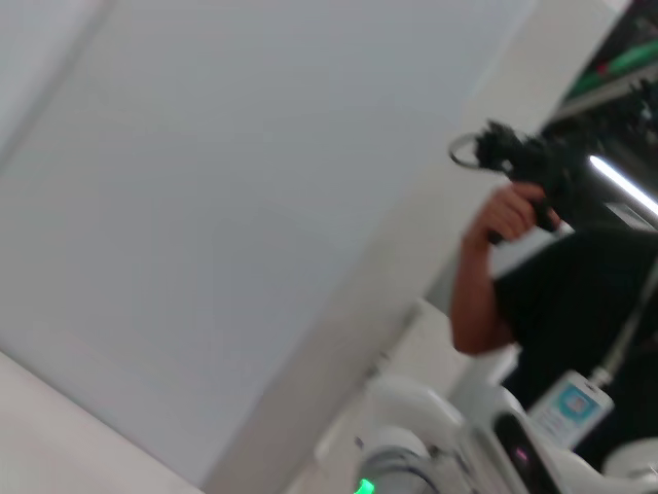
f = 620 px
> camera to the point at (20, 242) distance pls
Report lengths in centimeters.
69.1 cm
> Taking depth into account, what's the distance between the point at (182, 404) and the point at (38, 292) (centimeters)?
20.1 cm
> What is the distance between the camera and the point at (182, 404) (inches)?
28.0 in
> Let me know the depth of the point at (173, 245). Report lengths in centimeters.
69.7 cm
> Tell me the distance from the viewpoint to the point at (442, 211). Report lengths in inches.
59.7 in
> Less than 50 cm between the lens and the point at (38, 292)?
no
